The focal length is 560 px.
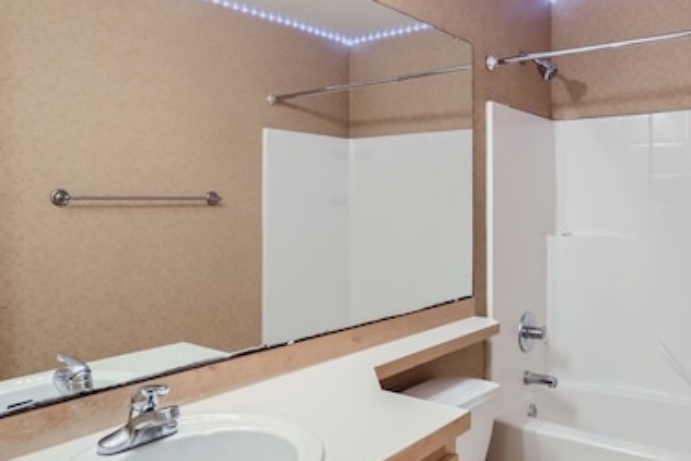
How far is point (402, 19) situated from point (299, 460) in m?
1.50

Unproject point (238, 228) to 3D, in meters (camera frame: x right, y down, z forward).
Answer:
(-0.28, -0.01, 1.54)

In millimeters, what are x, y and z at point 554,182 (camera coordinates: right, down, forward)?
(1128, -260, 2860)

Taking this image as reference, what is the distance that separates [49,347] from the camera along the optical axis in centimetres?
120

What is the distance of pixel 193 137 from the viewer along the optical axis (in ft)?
4.68

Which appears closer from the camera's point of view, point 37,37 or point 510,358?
point 37,37

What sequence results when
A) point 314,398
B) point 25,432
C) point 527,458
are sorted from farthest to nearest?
point 527,458
point 314,398
point 25,432

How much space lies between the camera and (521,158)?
255 cm

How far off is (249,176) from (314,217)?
299 millimetres

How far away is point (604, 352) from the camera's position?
2.73 metres

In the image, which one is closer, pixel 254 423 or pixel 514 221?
pixel 254 423

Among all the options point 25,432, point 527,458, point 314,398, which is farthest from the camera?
point 527,458

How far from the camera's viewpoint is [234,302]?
1.51 m

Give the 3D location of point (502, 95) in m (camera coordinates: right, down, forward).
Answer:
(0.72, -0.61, 2.43)

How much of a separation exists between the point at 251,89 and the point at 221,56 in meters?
0.12

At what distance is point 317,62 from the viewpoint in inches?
68.1

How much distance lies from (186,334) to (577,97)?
2.31 meters

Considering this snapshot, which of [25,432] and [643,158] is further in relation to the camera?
[643,158]

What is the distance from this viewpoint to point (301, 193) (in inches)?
68.2

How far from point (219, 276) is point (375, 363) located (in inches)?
19.8

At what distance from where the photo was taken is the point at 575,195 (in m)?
2.82

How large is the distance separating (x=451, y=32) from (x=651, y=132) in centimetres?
120

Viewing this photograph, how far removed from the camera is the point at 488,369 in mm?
2326
